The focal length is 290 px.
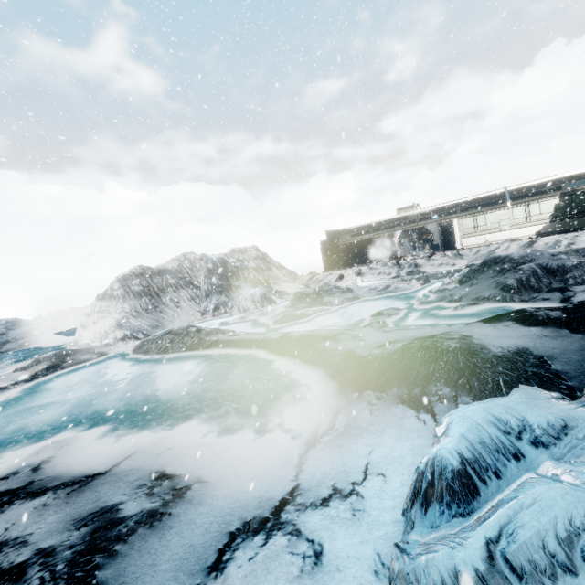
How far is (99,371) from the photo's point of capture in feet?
44.8

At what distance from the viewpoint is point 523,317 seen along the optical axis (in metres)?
7.16

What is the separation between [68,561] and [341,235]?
3445 cm

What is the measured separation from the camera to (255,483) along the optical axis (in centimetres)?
424

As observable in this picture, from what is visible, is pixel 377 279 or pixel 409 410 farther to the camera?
pixel 377 279

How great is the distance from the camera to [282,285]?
28.9 m

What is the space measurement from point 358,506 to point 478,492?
1.27 metres

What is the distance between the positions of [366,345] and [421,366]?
2420 mm

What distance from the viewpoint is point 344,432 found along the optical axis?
16.2ft

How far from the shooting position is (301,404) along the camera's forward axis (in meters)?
6.53

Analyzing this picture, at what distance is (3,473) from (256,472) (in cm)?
545

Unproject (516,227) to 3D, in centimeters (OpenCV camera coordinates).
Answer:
(1854, -540, 2417)

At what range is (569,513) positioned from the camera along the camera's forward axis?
228 centimetres

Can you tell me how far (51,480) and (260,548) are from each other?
4607mm

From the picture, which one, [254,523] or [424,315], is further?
[424,315]

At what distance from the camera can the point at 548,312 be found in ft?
23.1

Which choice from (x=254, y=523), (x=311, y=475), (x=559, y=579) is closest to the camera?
(x=559, y=579)

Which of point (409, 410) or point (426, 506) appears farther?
point (409, 410)

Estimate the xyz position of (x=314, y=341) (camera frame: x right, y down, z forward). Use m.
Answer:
(0.74, 1.62, 9.68)

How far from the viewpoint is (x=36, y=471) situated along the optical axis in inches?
222

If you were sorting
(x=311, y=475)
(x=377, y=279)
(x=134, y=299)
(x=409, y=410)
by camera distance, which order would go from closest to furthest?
(x=311, y=475)
(x=409, y=410)
(x=134, y=299)
(x=377, y=279)

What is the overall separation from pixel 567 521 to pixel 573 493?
0.27 metres

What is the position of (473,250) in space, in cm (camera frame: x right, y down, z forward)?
(1570, -362, 2544)
